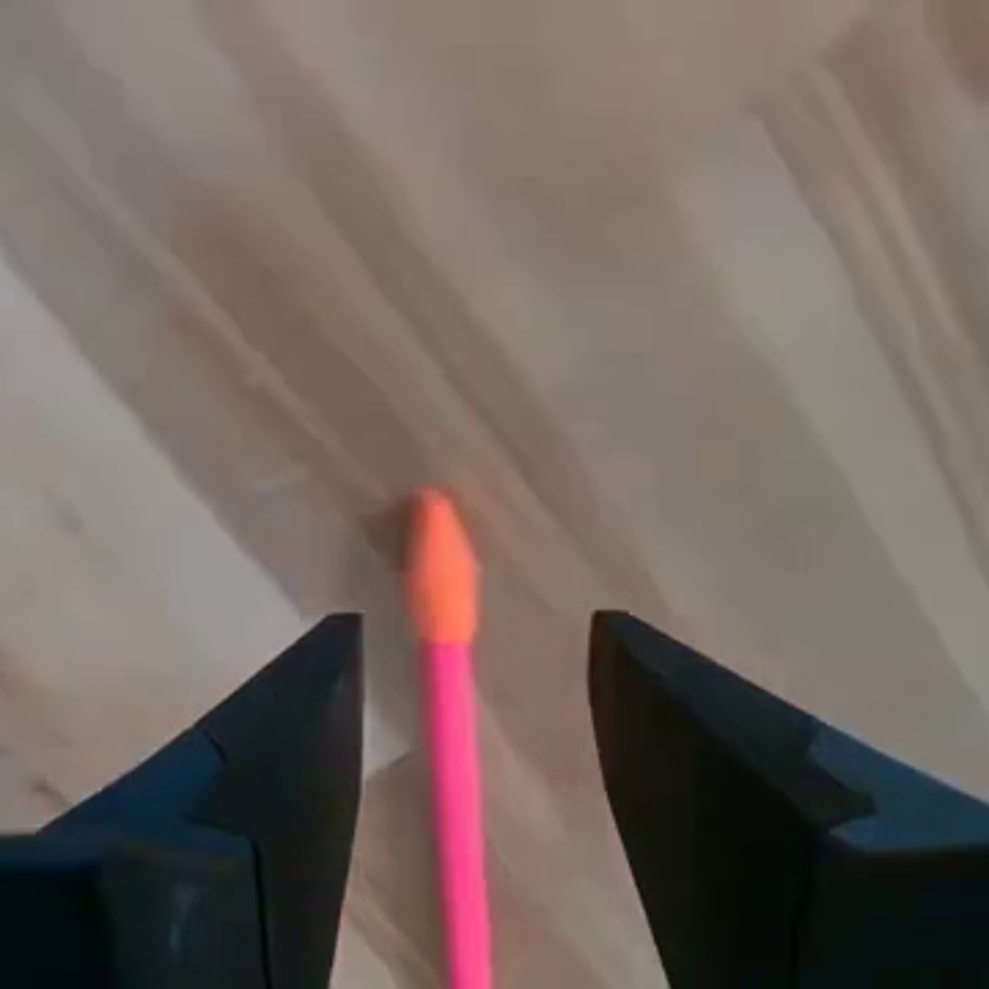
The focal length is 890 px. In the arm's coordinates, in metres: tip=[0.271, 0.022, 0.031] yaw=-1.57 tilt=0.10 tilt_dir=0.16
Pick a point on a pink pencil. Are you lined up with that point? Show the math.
Pink pencil: at (446, 567)
Spot straight below the gripper: (475, 547)
Offset right in the picture ≈ -0.005 m
Offset up in the picture ≈ -0.003 m
Picture right, in the arm's axes = (cos(yaw), sin(yaw)) = (cos(-1.57), sin(-1.57)) = (0.001, -1.000)
Picture up, in the arm's axes = (-sin(yaw), cos(yaw)) = (1.000, 0.001)
Move = offset right × picture right + offset up × picture up = -0.005 × (0.001, -1.000) + (-0.003) × (1.000, 0.001) = (-0.003, 0.005) m
Target = tip + move = (0.271, 0.022) + (-0.003, 0.005) = (0.268, 0.027) m
Distance to move = √((-0.003)² + 0.005²) = 0.006 m
Lined up (within 0.02 m)? 0.006 < 0.02, so yes
